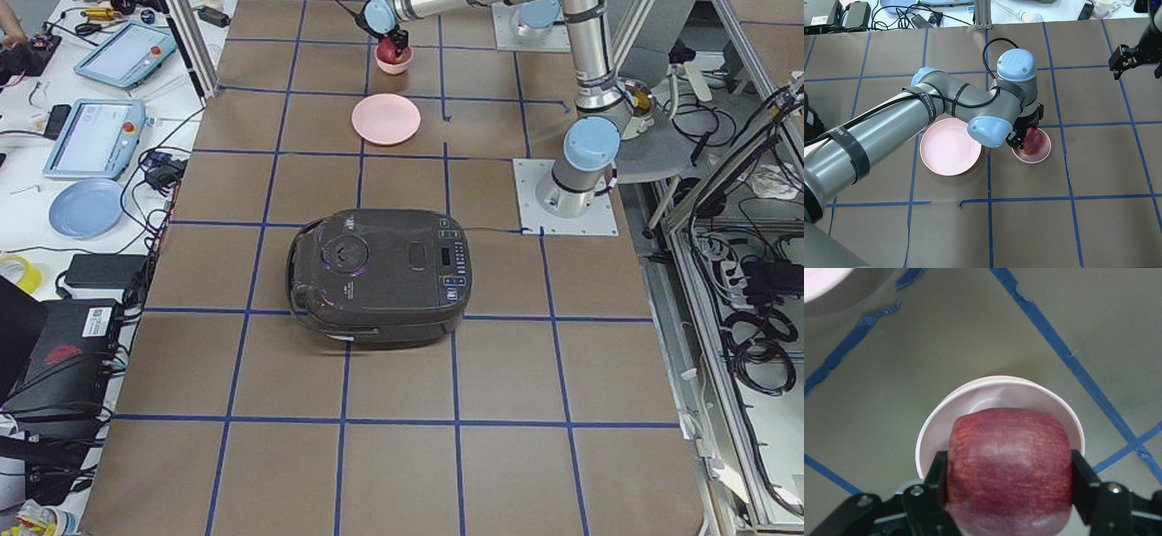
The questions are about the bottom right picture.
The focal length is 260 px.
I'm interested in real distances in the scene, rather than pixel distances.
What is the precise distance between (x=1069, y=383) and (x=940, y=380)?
0.361ft

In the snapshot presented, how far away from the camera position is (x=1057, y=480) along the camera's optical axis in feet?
0.421

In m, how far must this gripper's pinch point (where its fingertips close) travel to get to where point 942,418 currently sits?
0.057

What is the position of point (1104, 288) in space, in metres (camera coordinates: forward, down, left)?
(0.196, -0.084, -0.087)

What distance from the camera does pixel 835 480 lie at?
0.253 meters

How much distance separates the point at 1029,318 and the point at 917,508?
0.159 m

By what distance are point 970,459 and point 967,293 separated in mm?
125

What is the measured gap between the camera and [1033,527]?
12.6 cm

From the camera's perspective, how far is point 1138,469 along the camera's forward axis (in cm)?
26.7

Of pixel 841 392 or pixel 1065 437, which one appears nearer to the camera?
pixel 1065 437

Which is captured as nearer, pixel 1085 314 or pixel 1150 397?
pixel 1085 314

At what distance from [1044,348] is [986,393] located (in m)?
0.060

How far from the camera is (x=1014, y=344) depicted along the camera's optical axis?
209mm

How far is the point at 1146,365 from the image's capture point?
0.222 metres

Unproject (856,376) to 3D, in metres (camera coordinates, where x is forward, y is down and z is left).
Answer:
(0.213, -0.020, 0.107)

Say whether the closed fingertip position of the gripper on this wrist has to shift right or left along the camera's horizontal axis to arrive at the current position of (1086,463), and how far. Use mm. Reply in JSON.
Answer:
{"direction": "right", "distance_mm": 39}

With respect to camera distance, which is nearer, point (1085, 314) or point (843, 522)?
point (843, 522)

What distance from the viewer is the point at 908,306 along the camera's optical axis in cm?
19.4

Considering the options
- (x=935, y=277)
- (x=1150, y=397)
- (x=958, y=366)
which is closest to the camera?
(x=935, y=277)

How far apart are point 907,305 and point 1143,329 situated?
186 mm

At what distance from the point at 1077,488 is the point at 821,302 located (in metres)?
0.209

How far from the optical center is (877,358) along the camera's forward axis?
208 mm

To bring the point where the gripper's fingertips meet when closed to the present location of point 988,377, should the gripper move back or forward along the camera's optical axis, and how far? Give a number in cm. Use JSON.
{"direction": "forward", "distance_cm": 5.5}

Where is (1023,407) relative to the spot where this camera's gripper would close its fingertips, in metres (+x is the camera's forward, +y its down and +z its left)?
(0.047, -0.034, -0.016)

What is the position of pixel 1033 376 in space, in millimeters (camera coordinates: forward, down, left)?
(221, -21, -38)

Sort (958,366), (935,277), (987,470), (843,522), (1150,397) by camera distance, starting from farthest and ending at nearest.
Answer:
(1150,397)
(958,366)
(935,277)
(987,470)
(843,522)

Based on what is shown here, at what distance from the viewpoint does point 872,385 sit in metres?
0.217
